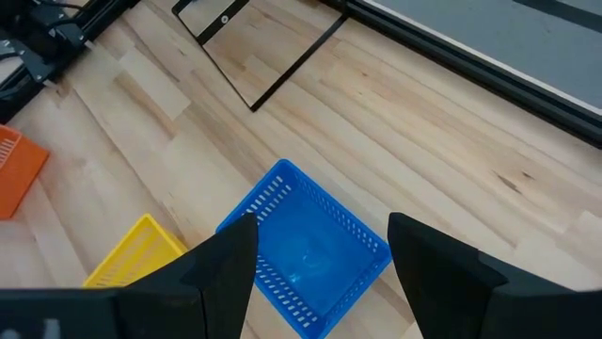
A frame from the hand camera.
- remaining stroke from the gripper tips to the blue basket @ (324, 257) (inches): 8
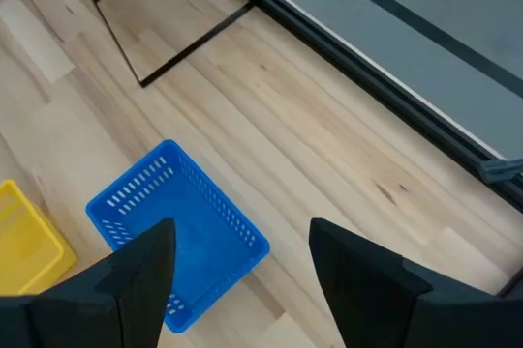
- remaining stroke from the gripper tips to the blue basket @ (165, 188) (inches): 10
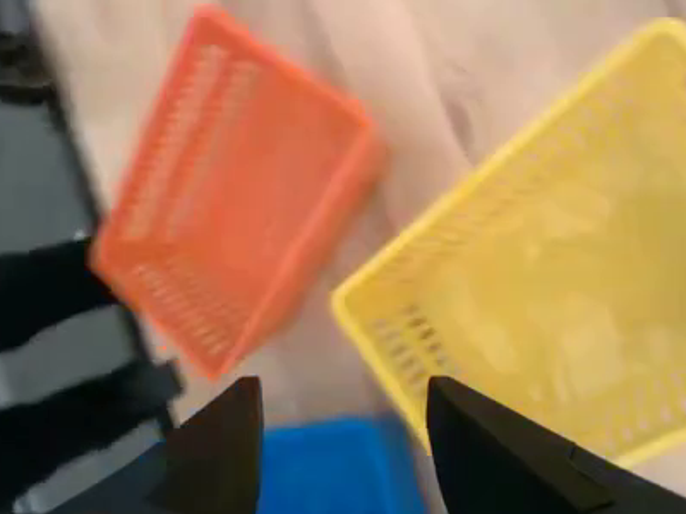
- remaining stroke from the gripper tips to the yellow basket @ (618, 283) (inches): 5
